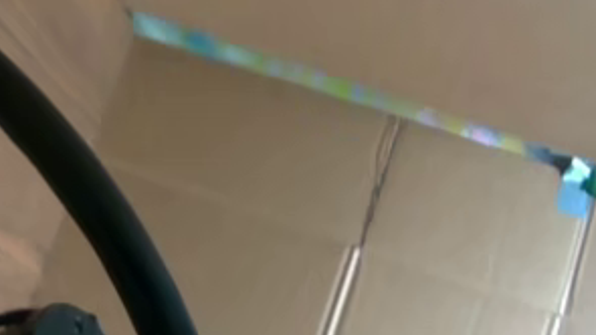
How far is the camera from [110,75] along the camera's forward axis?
38.79 inches

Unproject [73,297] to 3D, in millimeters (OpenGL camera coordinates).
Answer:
(-335, -195, -949)

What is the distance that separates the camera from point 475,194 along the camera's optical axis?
0.998m

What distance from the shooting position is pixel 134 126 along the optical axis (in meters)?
1.011

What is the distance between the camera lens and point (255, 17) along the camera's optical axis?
34.06 inches

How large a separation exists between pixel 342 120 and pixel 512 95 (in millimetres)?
265

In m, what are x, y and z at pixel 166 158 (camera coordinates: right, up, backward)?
(-0.204, 0.014, -1.000)

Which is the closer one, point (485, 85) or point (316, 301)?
point (485, 85)

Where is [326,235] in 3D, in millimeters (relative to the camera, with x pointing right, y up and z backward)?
(39, -100, -979)

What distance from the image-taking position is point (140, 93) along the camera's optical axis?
40.29 inches

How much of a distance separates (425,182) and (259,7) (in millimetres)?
368

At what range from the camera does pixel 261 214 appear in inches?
38.72

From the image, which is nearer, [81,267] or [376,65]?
[376,65]

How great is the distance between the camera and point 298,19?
2.737 ft

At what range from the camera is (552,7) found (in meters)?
0.645

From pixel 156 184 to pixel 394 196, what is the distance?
359 mm

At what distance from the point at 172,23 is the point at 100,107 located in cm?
17.1

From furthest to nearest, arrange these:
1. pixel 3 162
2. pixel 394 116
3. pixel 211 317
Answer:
pixel 394 116, pixel 211 317, pixel 3 162

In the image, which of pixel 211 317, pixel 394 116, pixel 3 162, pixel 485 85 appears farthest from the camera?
pixel 394 116

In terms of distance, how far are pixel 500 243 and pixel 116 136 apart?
0.597 m

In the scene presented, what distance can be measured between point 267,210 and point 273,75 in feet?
0.706

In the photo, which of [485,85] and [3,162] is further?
[485,85]

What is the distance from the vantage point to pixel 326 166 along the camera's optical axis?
100.3cm
